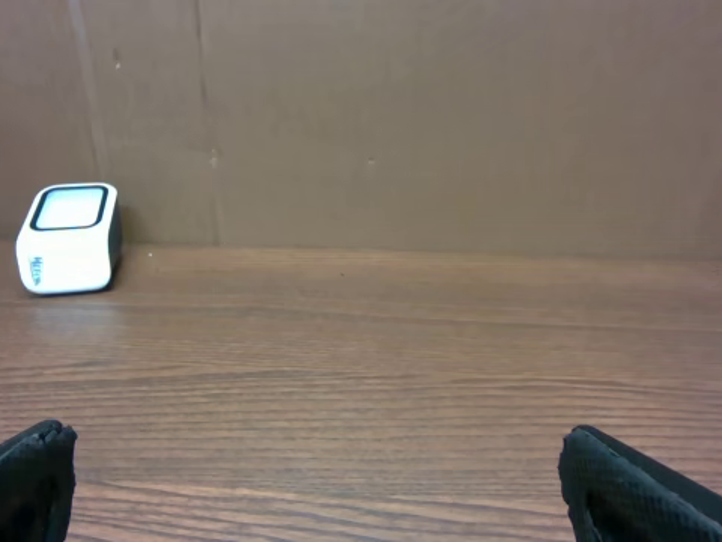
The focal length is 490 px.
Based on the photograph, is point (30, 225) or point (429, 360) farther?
point (30, 225)

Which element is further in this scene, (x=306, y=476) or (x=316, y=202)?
(x=316, y=202)

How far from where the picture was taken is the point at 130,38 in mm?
528

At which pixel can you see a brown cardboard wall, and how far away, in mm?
(455,122), 573 mm

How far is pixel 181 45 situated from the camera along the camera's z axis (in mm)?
532

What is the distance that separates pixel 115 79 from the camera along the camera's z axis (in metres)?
0.546

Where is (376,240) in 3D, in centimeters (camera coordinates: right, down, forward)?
(1.9, -4.0, 63.5)

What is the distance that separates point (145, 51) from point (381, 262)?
0.366m

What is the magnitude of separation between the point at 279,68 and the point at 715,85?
480mm

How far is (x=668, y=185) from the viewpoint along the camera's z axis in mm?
605

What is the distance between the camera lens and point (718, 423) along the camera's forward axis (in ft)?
1.224

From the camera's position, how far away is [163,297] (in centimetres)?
50.3

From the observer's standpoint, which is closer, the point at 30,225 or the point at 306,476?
the point at 306,476

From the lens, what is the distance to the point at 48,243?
0.473m

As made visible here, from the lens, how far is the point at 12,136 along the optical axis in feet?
1.889

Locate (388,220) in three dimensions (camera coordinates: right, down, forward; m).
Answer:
(0.034, -0.064, 0.624)

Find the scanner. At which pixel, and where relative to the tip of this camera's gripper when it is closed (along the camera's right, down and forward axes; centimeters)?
(69, 238), offset (-29.2, -6.8, 38.5)

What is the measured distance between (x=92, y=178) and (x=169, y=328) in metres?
0.279

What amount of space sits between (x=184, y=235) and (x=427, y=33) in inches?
15.15
